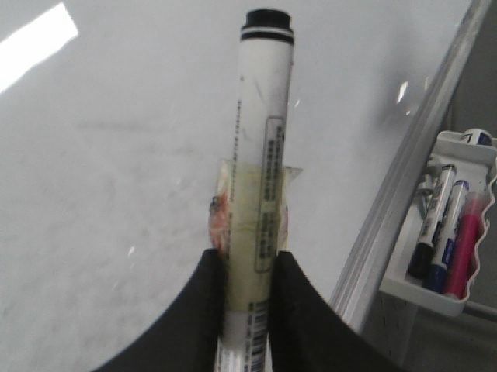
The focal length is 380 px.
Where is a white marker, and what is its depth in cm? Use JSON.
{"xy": [266, 44], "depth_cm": 9.4}
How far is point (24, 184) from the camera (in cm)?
14.5
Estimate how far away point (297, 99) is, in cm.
22.7
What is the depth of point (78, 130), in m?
0.161
